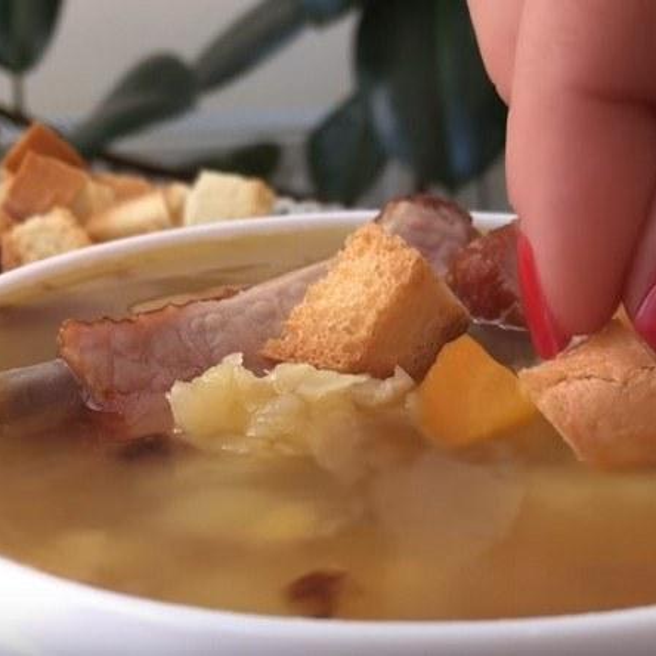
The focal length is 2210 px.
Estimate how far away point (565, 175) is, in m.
0.230
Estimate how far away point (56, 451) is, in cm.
22.5
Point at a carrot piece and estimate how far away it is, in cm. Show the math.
Pixel: (470, 396)
Endpoints: (418, 386), (537, 414)
Apparent size = √((537 - 418)² + (414 - 386)²) = 122 px
Actual size ≈ 1.3 cm
Depth = focal length × actual size / apparent size = 2210 × 1.3 / 122 = 23.5 cm
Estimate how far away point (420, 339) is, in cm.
23.9
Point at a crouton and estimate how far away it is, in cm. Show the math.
Pixel: (373, 312)
Endpoints: (265, 344), (451, 291)
Apparent size = √((451 - 265)² + (344 - 291)²) = 193 px
Actual size ≈ 2.1 cm
Depth = focal length × actual size / apparent size = 2210 × 2.1 / 193 = 24.0 cm
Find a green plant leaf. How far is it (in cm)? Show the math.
Pixel: (139, 102)
Endpoints: (76, 144), (189, 68)
Apparent size = √((189 - 76)² + (144 - 68)²) = 136 px
Actual size ≈ 3.6 cm
Depth = focal length × actual size / apparent size = 2210 × 3.6 / 136 = 58.5 cm
